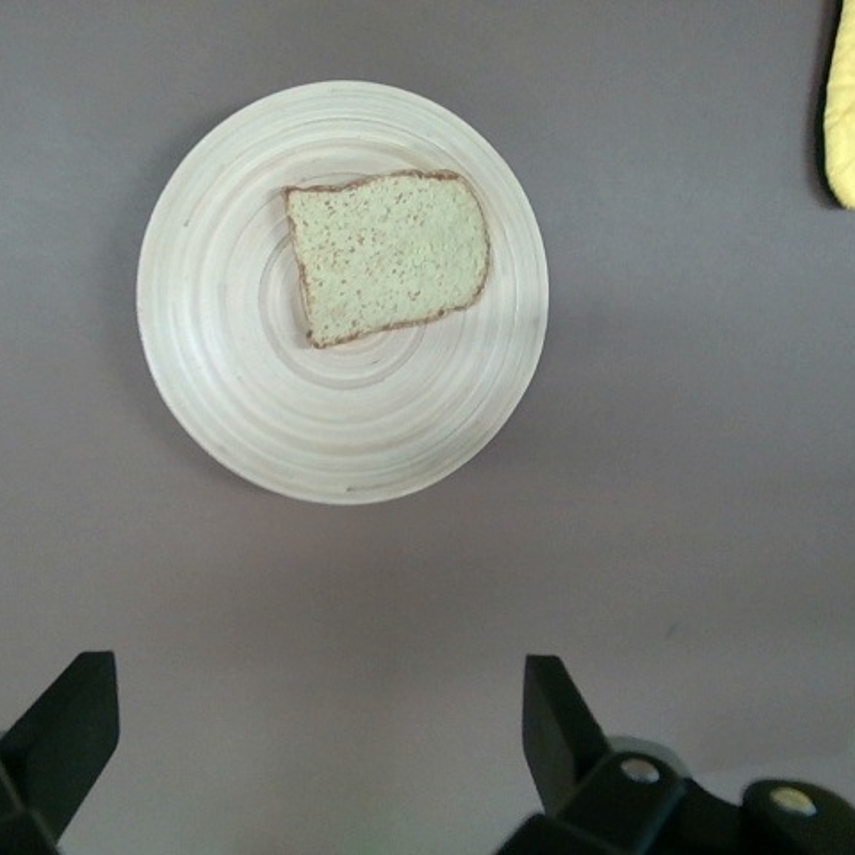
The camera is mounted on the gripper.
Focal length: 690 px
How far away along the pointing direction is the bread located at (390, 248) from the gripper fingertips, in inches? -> 14.3 in forward.
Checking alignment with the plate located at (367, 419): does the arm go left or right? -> Pretty sure it's right.
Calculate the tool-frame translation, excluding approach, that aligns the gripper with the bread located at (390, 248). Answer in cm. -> Shift 3.0 cm right and 16.9 cm up.
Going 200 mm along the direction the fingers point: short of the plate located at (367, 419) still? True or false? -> True.
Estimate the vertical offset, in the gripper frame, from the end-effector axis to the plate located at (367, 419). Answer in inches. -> Go 1.6 in up.
